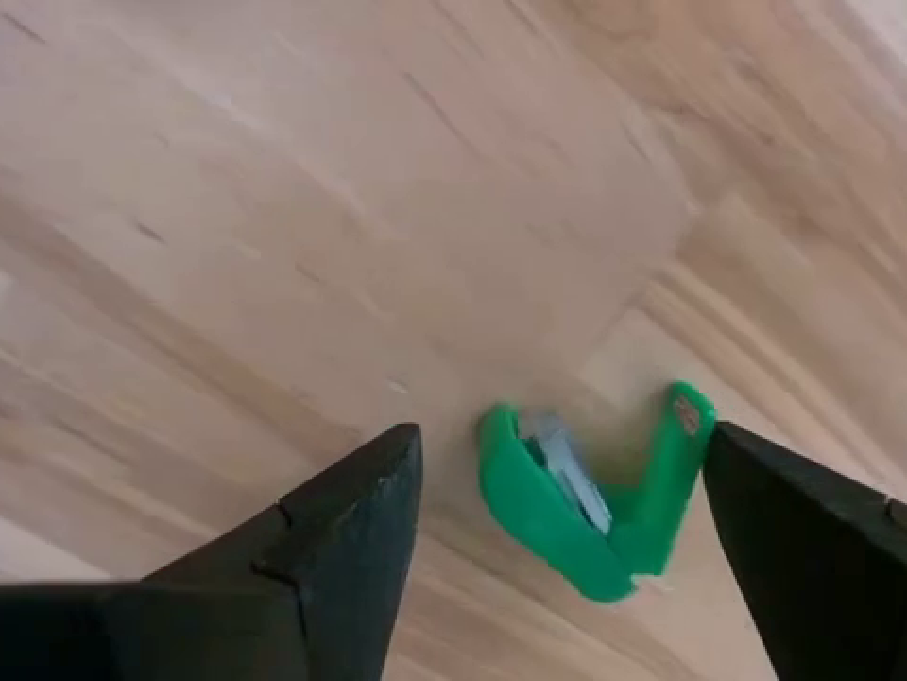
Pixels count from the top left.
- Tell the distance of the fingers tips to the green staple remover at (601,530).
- 0.019 metres
